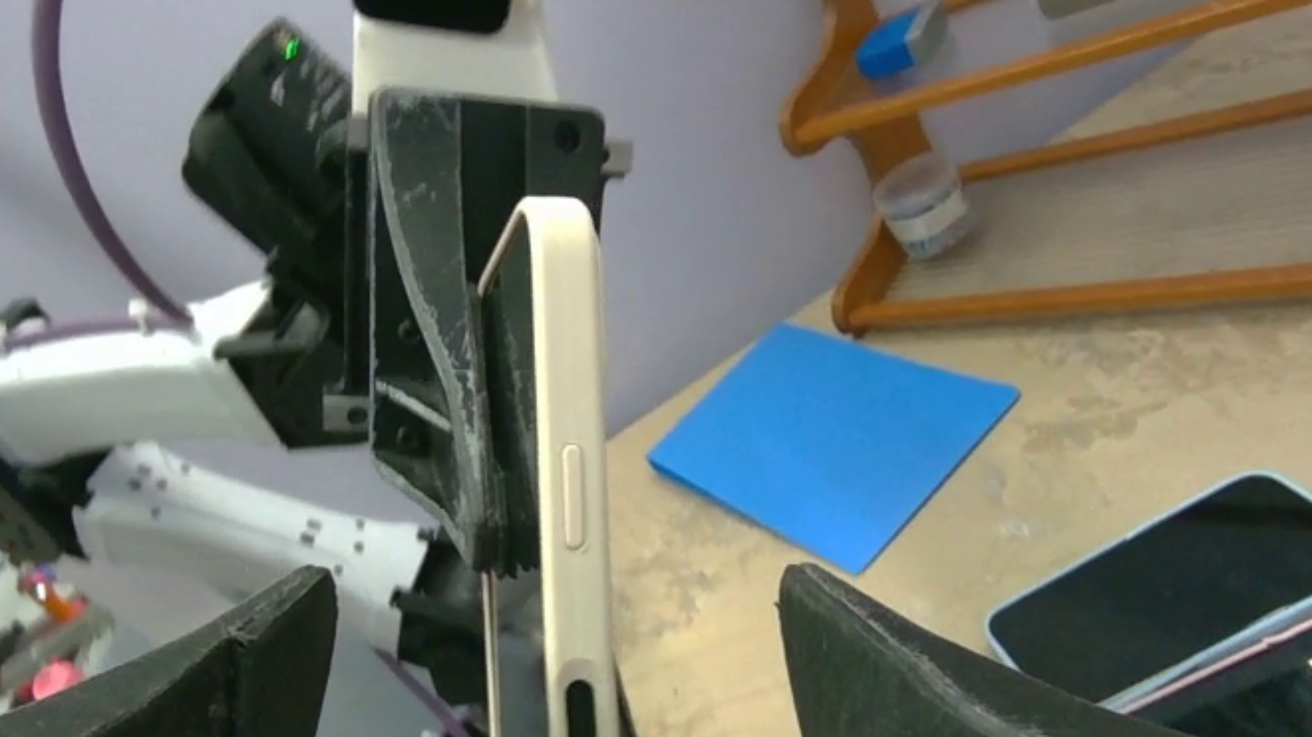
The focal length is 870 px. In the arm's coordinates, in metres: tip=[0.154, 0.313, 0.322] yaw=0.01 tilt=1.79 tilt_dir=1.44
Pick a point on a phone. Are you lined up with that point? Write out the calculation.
Phone: pixel (1255, 557)
Going straight down, the gripper lands at: (557, 578)
Gap right in the picture ≈ 0.171 m
Gap up in the picture ≈ 0.175 m
Picture right, in the arm's axes = (cos(yaw), sin(yaw)) = (cos(0.01), sin(0.01)) = (1.000, 0.010)
Picture up, in the arm's axes = (-sin(yaw), cos(yaw)) = (-0.010, 1.000)
Move = gap right × picture right + gap up × picture up = 0.171 × (1.000, 0.010) + 0.175 × (-0.010, 1.000) = (0.169, 0.177) m
Target = tip + move = (0.154, 0.313) + (0.169, 0.177) = (0.323, 0.490) m
Distance to move = √(0.169² + 0.177²) = 0.245 m
Lined up (within 0.02 m)? 0.245 ≥ 0.02, so no
